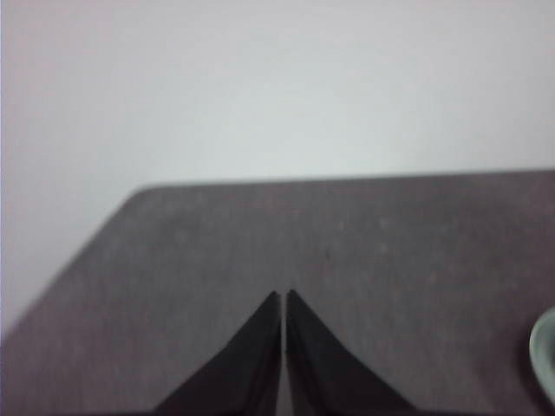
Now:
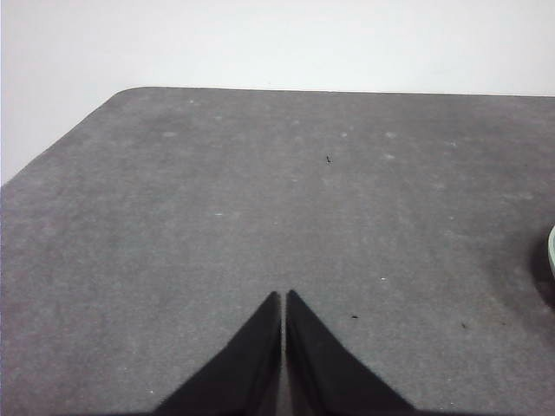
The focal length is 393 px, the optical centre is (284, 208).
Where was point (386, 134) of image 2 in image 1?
[380, 224]
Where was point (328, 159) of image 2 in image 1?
[327, 255]
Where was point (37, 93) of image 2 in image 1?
[61, 197]
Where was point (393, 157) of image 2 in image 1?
[386, 248]
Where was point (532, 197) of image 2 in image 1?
[517, 285]
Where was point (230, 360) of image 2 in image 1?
on the gripper
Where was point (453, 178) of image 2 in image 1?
[443, 269]
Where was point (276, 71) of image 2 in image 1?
[276, 165]
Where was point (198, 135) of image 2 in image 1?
[207, 235]
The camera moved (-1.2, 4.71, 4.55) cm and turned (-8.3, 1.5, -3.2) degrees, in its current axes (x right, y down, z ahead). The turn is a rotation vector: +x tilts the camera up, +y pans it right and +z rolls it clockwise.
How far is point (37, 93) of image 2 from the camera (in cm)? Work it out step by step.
Match in image 1: (61, 197)
Lens distortion: small
With the camera's turn undone = (61, 197) rotated by (8.3, -1.5, 3.2) degrees = (46, 126)
Parallax in y = 126 - 93 = 33 px
Pixels from centre = 126 - 208 = -82 px
Depth = (focal length * move down - pixels from centre * move ahead) / parallax = (393 * 4.71 - (-82) * 4.55) / 33 = (1851.03 - (-373.1)) / 33 = 2224.13 / 33 = 67.4 cm
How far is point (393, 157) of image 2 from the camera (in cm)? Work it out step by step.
Match in image 1: (386, 248)
Lens distortion: small
With the camera's turn undone = (386, 248) rotated by (8.3, -1.5, 3.2) degrees = (374, 196)
Parallax in y = 196 - 157 = 39 px
Pixels from centre = 196 - 208 = -12 px
Depth = (focal length * move down - pixels from centre * move ahead) / parallax = (393 * 4.71 - (-12) * 4.55) / 39 = (1851.03 - (-54.6)) / 39 = 1905.63 / 39 = 48.9 cm
